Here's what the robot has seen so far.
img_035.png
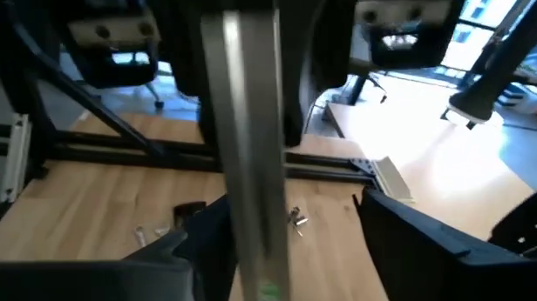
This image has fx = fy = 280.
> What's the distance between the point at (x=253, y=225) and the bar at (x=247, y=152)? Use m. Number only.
0.022
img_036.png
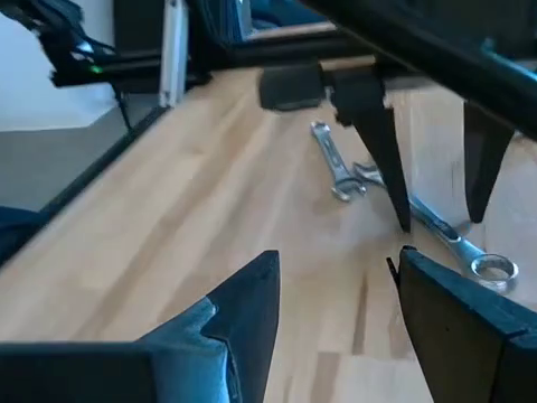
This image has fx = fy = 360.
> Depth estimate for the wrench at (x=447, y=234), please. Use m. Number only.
0.196
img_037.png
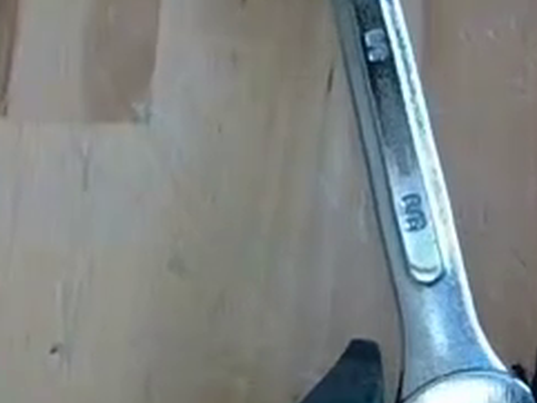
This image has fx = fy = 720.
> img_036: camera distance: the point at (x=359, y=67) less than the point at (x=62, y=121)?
yes
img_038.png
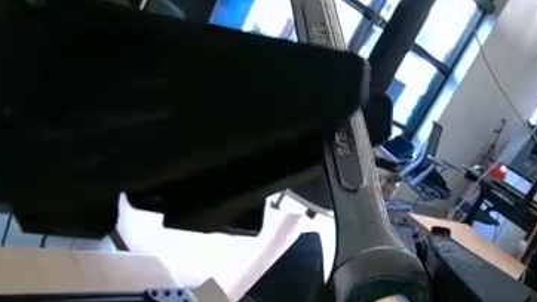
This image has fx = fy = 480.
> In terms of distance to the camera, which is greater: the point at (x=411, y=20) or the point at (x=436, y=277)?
point at (x=411, y=20)
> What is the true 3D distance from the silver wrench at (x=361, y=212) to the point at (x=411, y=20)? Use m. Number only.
1.972
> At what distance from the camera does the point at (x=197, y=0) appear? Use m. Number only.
3.301
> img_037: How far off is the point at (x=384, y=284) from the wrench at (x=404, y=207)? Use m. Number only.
0.011
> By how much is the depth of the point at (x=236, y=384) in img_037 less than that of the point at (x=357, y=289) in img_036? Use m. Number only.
0.086
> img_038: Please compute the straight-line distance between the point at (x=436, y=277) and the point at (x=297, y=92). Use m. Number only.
0.044
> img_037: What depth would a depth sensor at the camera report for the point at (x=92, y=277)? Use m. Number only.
0.104
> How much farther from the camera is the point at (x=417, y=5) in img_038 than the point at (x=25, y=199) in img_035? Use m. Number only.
1.397
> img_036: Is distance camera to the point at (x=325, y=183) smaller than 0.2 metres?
no
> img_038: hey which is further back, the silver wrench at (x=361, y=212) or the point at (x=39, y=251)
point at (x=39, y=251)
